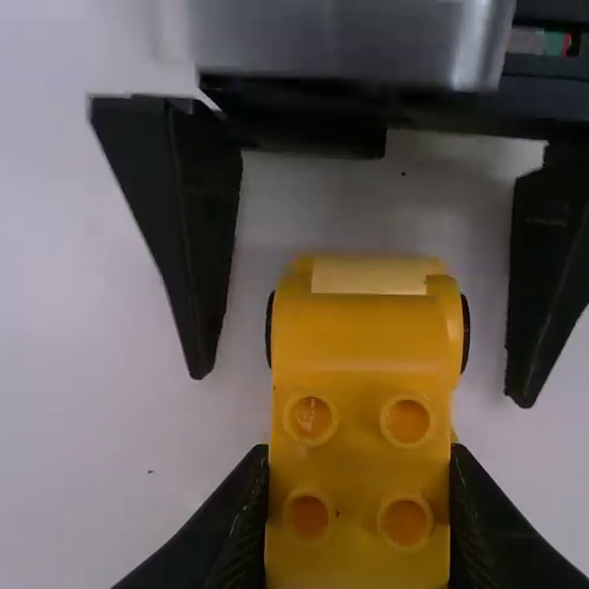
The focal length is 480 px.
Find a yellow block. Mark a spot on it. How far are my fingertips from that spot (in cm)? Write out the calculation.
Where the fingertips would meet: at (352, 473), depth ≈ 9.5 cm
Yellow block: at (368, 340), depth ≈ 8.7 cm
Forward = object depth - fingertip depth = 8.7 - 9.5 = -0.8 cm
Right of the fingertips ≈ 0.3 cm
Down from the fingertips ≈ -2.7 cm
Distance = √(forward² + right² + down²) = √((-0.8)² + 0.3² + (-2.7)²) = 2.8 cm
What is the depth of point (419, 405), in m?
0.083
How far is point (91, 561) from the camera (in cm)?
15.7
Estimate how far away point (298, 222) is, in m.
0.181
